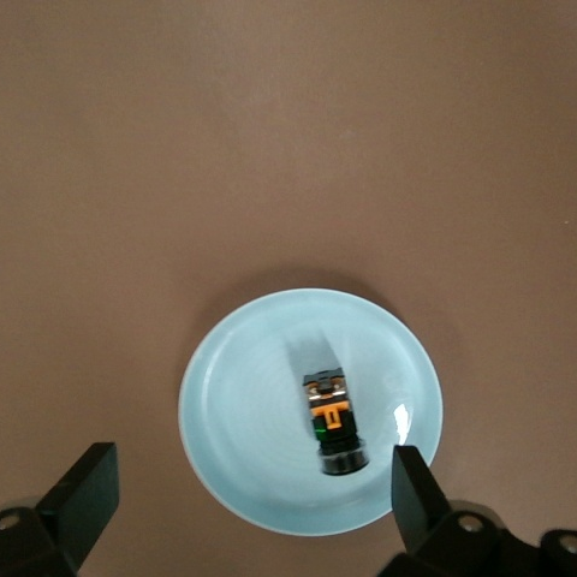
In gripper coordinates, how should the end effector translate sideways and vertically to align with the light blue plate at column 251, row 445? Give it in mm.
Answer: Left by 14 mm, down by 67 mm
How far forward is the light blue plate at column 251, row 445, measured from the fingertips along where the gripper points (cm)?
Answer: 17.8 cm
